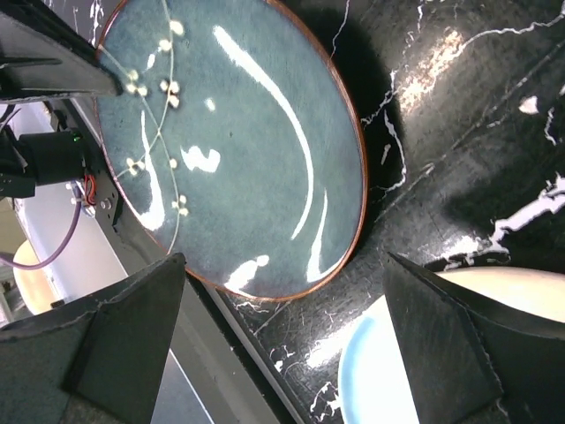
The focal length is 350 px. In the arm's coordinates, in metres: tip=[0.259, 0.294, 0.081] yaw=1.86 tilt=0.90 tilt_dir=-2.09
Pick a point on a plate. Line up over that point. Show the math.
Plate: pixel (234, 149)
Where the gripper would land: (346, 232)
Gap right in the picture ≈ -0.091 m
Gap up in the picture ≈ 0.039 m
Picture right, in the arm's axes = (cos(yaw), sin(yaw)) = (cos(1.86), sin(1.86)) = (-0.285, 0.958)
Picture up, in the arm's axes = (-sin(yaw), cos(yaw)) = (-0.958, -0.285)
Move = gap right * picture right + gap up * picture up = -0.091 * (-0.285, 0.958) + 0.039 * (-0.958, -0.285) = (-0.011, -0.098) m
Goal = tip + move = (0.259, 0.294) + (-0.011, -0.098) = (0.248, 0.196) m
Length of the move = sqrt((-0.011)^2 + (-0.098)^2) = 0.099 m
Lined up before the move (within 0.02 m)? 0.099 >= 0.02, so no
